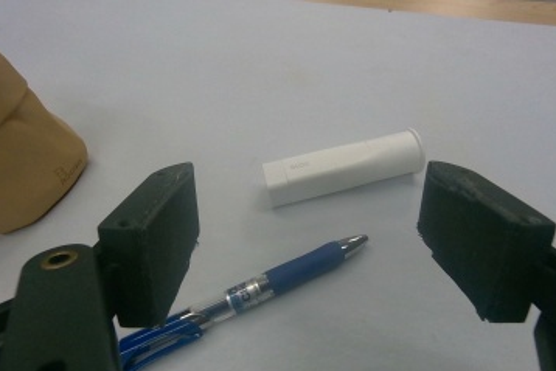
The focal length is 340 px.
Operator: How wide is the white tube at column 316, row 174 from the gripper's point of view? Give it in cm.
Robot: Roughly 2.3 centimeters.
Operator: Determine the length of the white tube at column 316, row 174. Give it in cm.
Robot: 8.5 centimeters end to end.
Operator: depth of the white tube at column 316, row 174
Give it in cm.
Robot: Approximately 18.0 centimeters.
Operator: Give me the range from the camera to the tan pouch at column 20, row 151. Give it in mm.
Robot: The camera is 174 millimeters from the tan pouch at column 20, row 151.
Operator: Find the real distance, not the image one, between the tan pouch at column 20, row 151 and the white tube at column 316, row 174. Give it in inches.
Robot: 6.1 inches or so.
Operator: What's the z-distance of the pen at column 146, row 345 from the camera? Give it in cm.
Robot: Depth: 14.4 centimeters.
